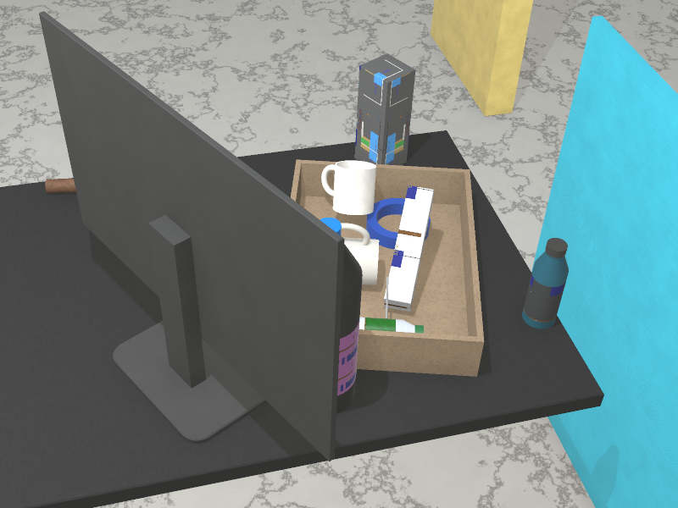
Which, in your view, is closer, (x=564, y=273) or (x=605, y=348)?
(x=564, y=273)

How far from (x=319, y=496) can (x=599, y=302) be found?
737mm

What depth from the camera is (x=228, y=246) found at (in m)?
1.045

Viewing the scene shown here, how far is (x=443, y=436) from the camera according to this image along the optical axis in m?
1.275

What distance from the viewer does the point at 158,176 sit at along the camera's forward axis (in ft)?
3.637

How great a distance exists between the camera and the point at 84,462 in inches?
47.07

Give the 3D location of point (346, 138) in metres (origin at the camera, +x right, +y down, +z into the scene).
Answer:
(0.024, -0.384, 3.018)

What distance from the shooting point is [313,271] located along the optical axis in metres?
0.919

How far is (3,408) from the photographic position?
1257 mm

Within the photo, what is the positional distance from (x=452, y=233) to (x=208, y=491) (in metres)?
0.869

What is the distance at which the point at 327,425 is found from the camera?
3.463ft

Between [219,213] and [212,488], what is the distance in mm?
1150

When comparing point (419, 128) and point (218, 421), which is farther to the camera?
point (419, 128)

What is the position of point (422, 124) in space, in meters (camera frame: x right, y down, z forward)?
(0.284, -0.442, 3.094)

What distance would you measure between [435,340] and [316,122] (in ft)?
6.245

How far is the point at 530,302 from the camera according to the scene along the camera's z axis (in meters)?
1.379

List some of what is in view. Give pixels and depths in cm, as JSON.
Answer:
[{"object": "mug", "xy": [352, 186], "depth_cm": 149.7}, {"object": "box", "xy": [408, 248], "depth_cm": 141.3}]

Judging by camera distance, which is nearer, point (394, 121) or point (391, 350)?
point (391, 350)
